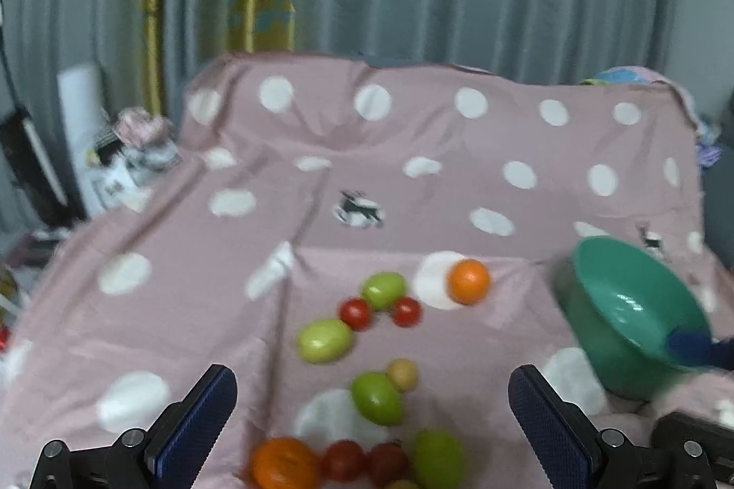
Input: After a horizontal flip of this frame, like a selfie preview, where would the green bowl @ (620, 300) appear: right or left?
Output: left
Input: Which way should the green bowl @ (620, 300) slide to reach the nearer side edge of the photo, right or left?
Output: right
